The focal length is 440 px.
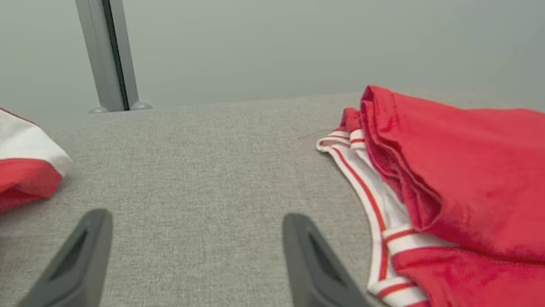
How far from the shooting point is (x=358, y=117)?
0.323 meters

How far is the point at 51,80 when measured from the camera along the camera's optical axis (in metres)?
0.662

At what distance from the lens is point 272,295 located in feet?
0.670

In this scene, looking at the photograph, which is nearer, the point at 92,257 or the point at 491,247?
the point at 92,257

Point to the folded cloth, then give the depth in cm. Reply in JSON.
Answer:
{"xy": [524, 197], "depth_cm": 24.9}

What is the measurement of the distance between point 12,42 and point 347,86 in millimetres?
522

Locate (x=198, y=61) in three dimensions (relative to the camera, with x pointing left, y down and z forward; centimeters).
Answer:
(11.7, -14.3, 69.4)

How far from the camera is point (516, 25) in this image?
2.387 feet

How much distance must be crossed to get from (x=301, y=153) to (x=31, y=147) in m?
0.183

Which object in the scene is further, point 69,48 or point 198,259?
point 69,48

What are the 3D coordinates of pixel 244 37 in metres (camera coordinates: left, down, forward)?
(0.046, -0.174, 0.685)

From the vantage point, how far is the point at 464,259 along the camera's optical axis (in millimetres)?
216

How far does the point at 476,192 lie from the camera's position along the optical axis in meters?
0.237

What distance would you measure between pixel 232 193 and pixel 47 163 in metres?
0.117

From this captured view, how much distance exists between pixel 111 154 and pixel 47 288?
26.2cm

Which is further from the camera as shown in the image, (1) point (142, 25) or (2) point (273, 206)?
(1) point (142, 25)

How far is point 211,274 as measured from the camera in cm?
21.4

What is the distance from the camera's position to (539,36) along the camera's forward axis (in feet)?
2.432
